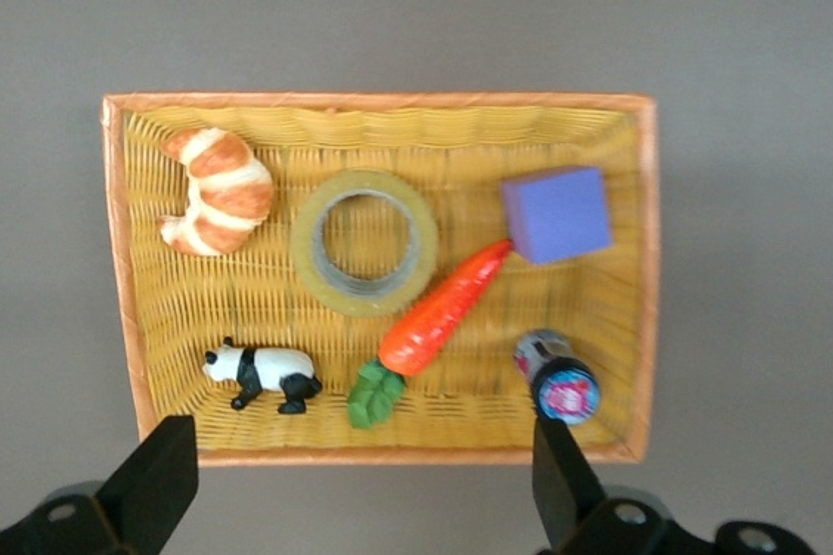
Prompt: For a straight-on approach to the purple block, what lateral and vertical repositioning does the gripper need first (cm)?
Response: 12 to the right; 6 up

Prompt: How would you describe where the basket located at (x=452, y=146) is, relative to the fingers, on all three gripper axes (cm)?
Response: 5 to the right; 11 up; 31 forward

Prompt: The croissant: how do the jaws need to move on all three axes to get there (cm)?
Response: 12 to the left; 8 up; 27 forward

Prompt: Is the pointing axis of your fingers within 1.4 centimetres of the tape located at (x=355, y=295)? Answer yes or no.
Response: no

Prompt: How far in front of the end effector tip, along its axis, is the tape (cm)? Just the number.
Response: 27

Prompt: Going 60 centimetres along the direction the fingers point: short of the purple block still? Answer yes or no.
Response: no

